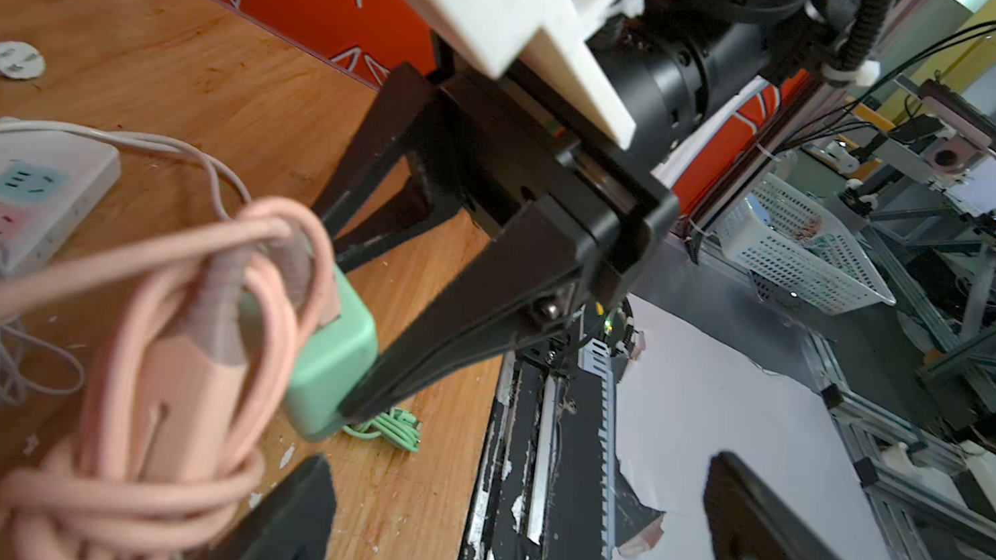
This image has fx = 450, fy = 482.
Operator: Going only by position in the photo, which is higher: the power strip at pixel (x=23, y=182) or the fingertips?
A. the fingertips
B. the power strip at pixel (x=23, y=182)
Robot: B
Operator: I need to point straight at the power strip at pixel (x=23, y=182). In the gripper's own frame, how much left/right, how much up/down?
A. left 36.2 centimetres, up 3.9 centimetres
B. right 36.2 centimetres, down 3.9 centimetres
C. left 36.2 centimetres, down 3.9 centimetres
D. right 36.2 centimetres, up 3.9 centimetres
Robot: C
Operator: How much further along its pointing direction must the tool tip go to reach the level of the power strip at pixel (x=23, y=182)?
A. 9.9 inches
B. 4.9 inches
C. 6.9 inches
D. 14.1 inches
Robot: A
